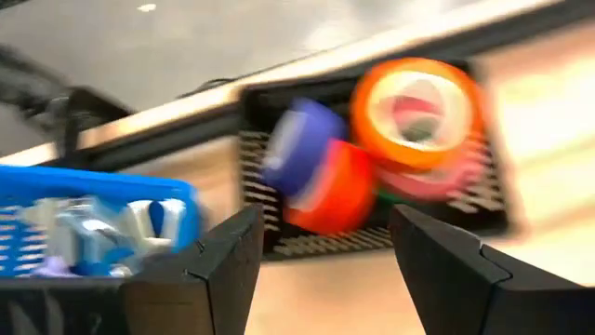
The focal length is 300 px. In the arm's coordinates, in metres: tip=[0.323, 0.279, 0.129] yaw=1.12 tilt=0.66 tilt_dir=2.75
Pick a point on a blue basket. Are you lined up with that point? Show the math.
Blue basket: pixel (30, 184)
Spot straight below the gripper: (323, 240)
Offset right in the picture ~ -0.200 m
Offset up in the picture ~ 0.037 m
Picture right, in the arm's axes = (cos(yaw), sin(yaw)) = (cos(1.12), sin(1.12)) = (0.436, 0.900)
Picture up, in the arm's axes = (-sin(yaw), cos(yaw)) = (-0.900, 0.436)
Move = offset right * picture right + offset up * picture up = -0.200 * (0.436, 0.900) + 0.037 * (-0.900, 0.436) = (-0.120, -0.164) m
Target = tip + move = (0.323, 0.279) + (-0.120, -0.164) = (0.203, 0.115) m
Distance to move = sqrt((-0.120)**2 + (-0.164)**2) = 0.203 m
Lined up (within 0.02 m)? 0.203 >= 0.02, so no
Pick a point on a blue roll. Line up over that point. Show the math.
Blue roll: pixel (310, 125)
Spot straight below the gripper: (323, 240)
Offset right in the picture ~ -0.006 m
Offset up in the picture ~ 0.064 m
Picture right, in the arm's axes = (cos(yaw), sin(yaw)) = (cos(1.12), sin(1.12)) = (0.436, 0.900)
Picture up, in the arm's axes = (-sin(yaw), cos(yaw)) = (-0.900, 0.436)
Move = offset right * picture right + offset up * picture up = -0.006 * (0.436, 0.900) + 0.064 * (-0.900, 0.436) = (-0.060, 0.023) m
Target = tip + move = (0.323, 0.279) + (-0.060, 0.023) = (0.263, 0.302) m
Distance to move = sqrt((-0.060)**2 + 0.023**2) = 0.064 m
Lined up already (within 0.02 m)? 0.064 >= 0.02, so no
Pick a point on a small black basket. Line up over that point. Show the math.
Small black basket: pixel (474, 210)
Spot straight below the gripper: (323, 240)
Offset right in the picture ~ 0.090 m
Offset up in the picture ~ 0.016 m
Picture right, in the arm's axes = (cos(yaw), sin(yaw)) = (cos(1.12), sin(1.12)) = (0.436, 0.900)
Picture up, in the arm's axes = (-sin(yaw), cos(yaw)) = (-0.900, 0.436)
Move = offset right * picture right + offset up * picture up = 0.090 * (0.436, 0.900) + 0.016 * (-0.900, 0.436) = (0.025, 0.088) m
Target = tip + move = (0.323, 0.279) + (0.025, 0.088) = (0.348, 0.367) m
Distance to move = sqrt(0.025**2 + 0.088**2) = 0.091 m
Lined up already (within 0.02 m)? 0.091 >= 0.02, so no
